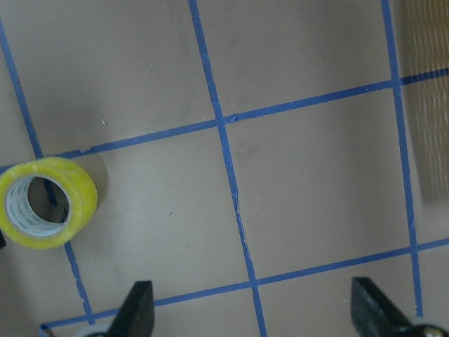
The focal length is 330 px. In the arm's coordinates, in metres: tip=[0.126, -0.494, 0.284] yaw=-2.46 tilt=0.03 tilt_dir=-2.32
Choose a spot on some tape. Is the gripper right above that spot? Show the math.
Tape: pixel (21, 224)
Where the gripper would land: (230, 190)
Offset right in the picture ≈ -0.266 m
Offset up in the picture ≈ -0.028 m
Picture right, in the arm's axes = (cos(yaw), sin(yaw)) = (cos(-2.46), sin(-2.46)) = (-0.777, -0.630)
Picture up, in the arm's axes = (-sin(yaw), cos(yaw)) = (0.630, -0.777)
Move = offset right × picture right + offset up × picture up = -0.266 × (-0.777, -0.630) + (-0.028) × (0.630, -0.777) = (0.189, 0.189) m
Goal = tip + move = (0.126, -0.494) + (0.189, 0.189) = (0.315, -0.305) m
Distance to move = √(0.189² + 0.189²) = 0.267 m
Lined up (within 0.02 m)? 0.267 ≥ 0.02, so no
